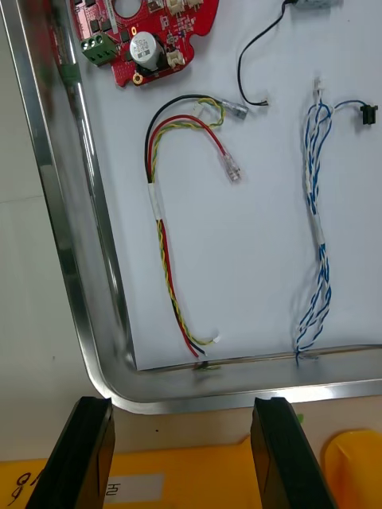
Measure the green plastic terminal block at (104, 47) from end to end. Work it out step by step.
Physical span ≈ 1.9 cm
Edge pixels: (85, 55), (115, 43)
Apparent span = √((115 − 85)² + (55 − 43)²) = 32 px
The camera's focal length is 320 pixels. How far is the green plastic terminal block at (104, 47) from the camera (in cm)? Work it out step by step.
Depth = focal length × physical span ÷ apparent span = 320 × 1.9 ÷ 32 = 19.0 cm
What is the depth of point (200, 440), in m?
0.247
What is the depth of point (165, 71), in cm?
18.2
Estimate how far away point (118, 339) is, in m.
0.219
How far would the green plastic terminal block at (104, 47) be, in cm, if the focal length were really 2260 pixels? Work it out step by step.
Depth = focal length × physical span ÷ apparent span = 2260 × 1.9 ÷ 32 = 134.2 cm
